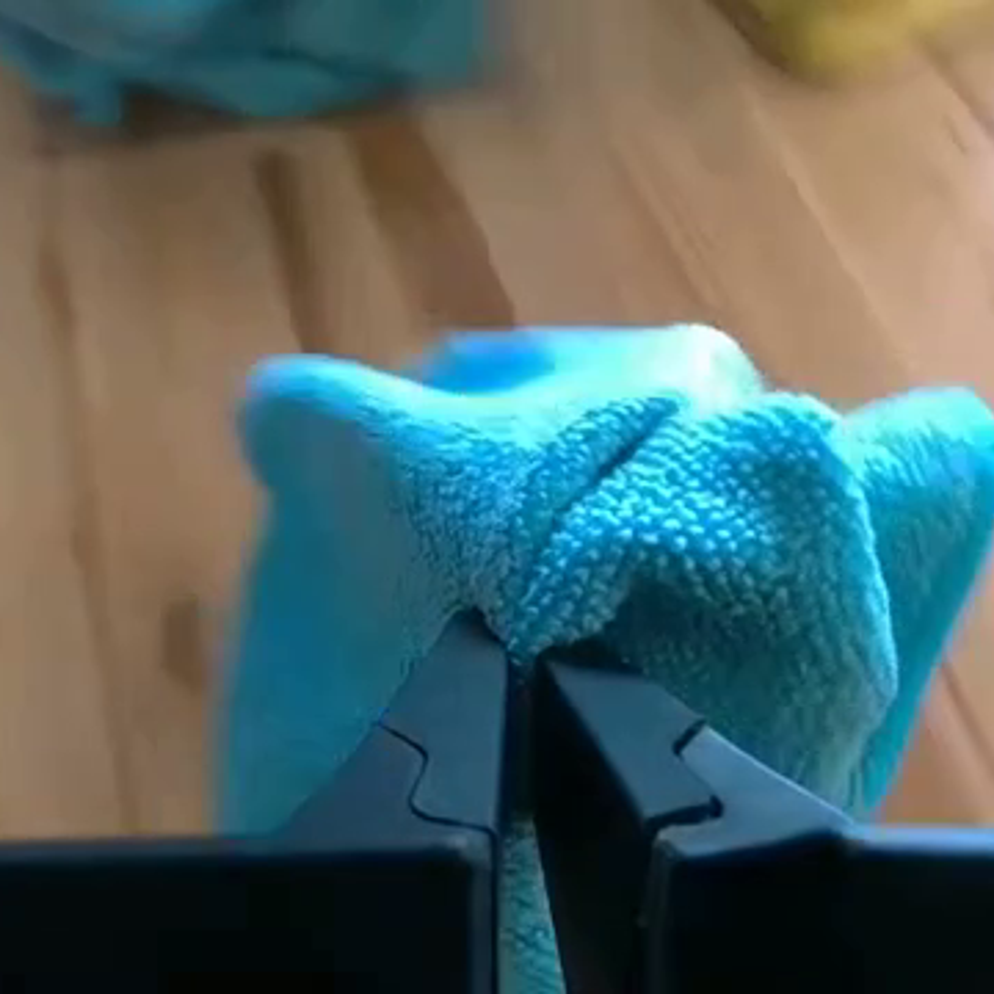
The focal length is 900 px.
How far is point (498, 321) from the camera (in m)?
0.363
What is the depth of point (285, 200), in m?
0.399
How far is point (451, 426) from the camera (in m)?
0.126
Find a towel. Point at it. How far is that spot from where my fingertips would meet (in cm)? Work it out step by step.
Where the fingertips would meet: pixel (528, 651), depth: about 10.9 cm
Towel: pixel (578, 484), depth: about 10.7 cm
Forward = object depth - fingertip depth = 10.7 - 10.9 = -0.2 cm
Right of the fingertips: about 0.6 cm
Down from the fingertips: about -2.0 cm
Total distance = sqrt(forward^2 + right^2 + down^2) = sqrt((-0.2)^2 + 0.6^2 + (-2.0)^2) = 2.1 cm
